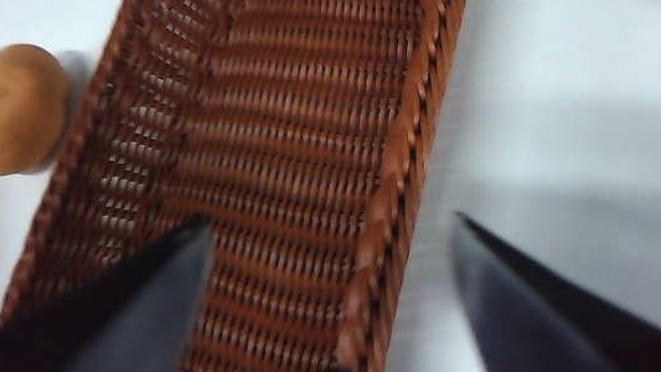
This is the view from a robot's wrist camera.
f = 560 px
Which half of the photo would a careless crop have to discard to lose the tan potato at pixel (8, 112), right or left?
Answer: left
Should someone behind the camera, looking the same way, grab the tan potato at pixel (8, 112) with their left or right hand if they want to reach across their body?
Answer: right
